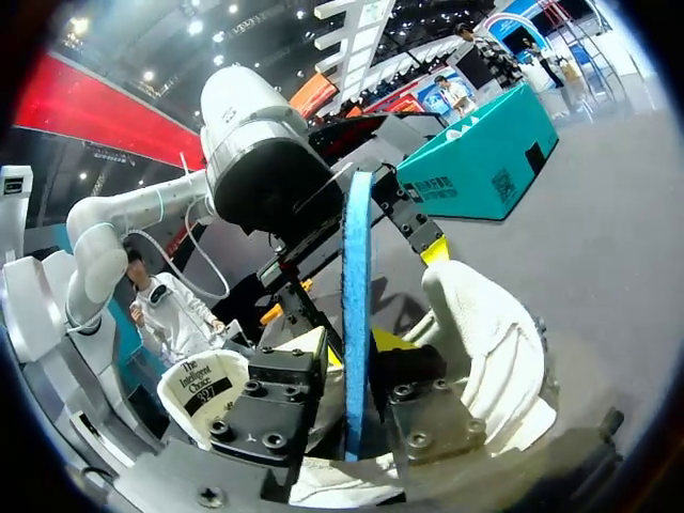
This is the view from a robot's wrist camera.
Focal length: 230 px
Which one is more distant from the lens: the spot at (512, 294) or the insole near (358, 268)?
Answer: The spot at (512, 294)
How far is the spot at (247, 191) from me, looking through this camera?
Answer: Around 120 millimetres
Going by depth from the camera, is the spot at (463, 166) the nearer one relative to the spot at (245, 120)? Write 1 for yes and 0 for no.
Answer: 0
